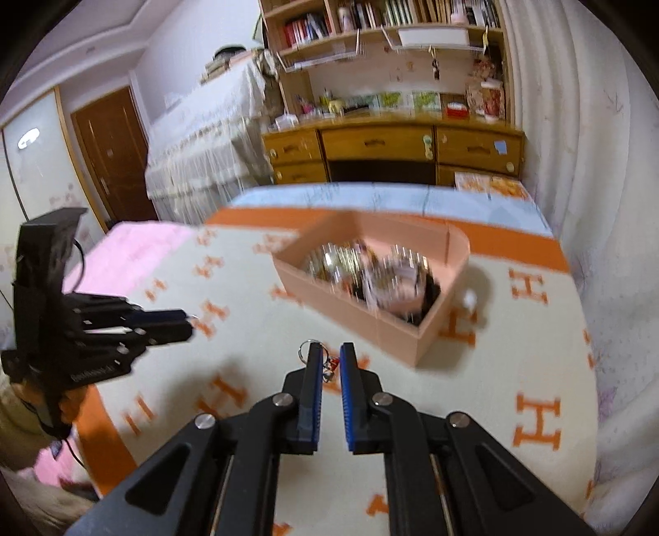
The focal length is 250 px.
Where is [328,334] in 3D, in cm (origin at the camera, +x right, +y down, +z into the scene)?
(-0.2, 4.6, 23.0)

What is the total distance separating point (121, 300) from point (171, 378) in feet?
0.328

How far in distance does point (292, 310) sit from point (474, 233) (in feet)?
0.835

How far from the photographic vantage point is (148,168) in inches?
67.59

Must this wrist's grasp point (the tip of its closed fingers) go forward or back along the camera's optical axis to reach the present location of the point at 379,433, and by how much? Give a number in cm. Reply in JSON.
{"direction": "back", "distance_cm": 6.5}

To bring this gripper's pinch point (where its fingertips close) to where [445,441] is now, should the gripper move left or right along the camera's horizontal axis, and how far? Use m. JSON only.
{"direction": "right", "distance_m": 0.032}

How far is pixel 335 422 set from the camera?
0.547 feet

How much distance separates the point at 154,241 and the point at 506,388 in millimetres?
1163

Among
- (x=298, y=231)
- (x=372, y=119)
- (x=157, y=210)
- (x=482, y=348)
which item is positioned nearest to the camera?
(x=482, y=348)

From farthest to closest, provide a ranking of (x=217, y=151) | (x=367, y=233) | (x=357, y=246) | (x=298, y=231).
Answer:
(x=217, y=151), (x=298, y=231), (x=367, y=233), (x=357, y=246)

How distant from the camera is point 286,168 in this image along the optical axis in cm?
118.1

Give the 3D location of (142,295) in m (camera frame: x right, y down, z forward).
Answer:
(-0.330, 0.020, 0.353)

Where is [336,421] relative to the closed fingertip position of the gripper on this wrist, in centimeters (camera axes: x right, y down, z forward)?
(0.3, 6.5, 3.8)

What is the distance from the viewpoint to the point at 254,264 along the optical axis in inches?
13.35

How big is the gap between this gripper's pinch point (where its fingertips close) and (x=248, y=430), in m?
0.074

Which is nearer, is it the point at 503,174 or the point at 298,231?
the point at 298,231

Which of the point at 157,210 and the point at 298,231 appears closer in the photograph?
the point at 298,231

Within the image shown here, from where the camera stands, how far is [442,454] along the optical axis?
5.5 centimetres

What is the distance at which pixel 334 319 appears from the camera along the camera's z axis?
0.234 m

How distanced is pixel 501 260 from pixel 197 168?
1.663 metres

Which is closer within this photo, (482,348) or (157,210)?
(482,348)

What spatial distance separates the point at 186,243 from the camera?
453 mm

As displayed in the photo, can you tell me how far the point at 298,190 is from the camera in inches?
20.55

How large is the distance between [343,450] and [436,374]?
0.091 meters

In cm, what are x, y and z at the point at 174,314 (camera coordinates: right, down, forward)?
(-13.7, 2.7, 18.9)

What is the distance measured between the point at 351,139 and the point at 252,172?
60.5 centimetres

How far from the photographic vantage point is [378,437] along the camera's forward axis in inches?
2.48
